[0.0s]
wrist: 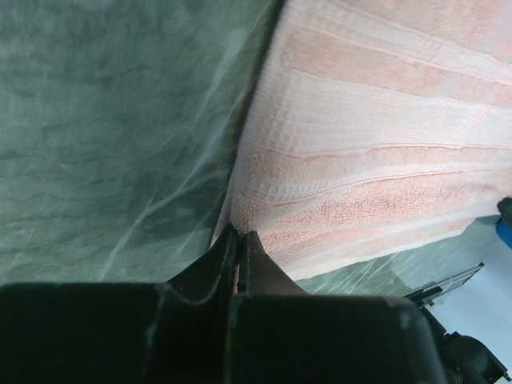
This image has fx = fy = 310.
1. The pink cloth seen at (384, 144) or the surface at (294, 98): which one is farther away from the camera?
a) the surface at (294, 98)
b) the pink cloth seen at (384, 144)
b) the pink cloth seen at (384, 144)
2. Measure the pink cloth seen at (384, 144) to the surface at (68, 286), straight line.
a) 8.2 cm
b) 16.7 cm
b) 16.7 cm
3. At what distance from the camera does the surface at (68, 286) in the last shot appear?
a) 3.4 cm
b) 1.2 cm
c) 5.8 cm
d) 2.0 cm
a) 3.4 cm
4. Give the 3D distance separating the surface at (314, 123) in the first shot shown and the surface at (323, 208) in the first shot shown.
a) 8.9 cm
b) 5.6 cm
b) 5.6 cm
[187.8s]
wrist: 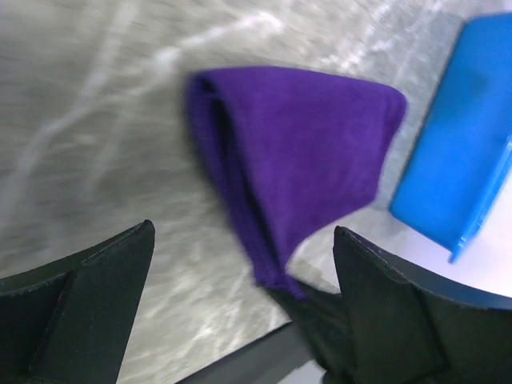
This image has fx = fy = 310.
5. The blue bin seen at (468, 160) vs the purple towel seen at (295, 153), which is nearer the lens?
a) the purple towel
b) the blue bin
a) the purple towel
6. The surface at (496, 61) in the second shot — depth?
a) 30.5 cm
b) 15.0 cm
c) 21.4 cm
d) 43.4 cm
d) 43.4 cm
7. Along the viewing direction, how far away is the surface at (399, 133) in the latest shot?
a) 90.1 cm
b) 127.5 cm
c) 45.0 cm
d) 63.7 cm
c) 45.0 cm
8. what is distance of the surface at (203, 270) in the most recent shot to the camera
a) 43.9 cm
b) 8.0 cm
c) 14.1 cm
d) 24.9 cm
d) 24.9 cm
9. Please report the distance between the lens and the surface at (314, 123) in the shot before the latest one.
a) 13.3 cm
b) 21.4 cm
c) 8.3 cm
a) 13.3 cm
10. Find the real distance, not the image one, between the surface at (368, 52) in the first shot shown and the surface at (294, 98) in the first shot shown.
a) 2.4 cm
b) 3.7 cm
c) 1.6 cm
b) 3.7 cm
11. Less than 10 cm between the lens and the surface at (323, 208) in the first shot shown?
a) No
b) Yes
a) No
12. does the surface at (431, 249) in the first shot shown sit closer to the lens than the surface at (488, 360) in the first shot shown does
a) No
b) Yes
b) Yes
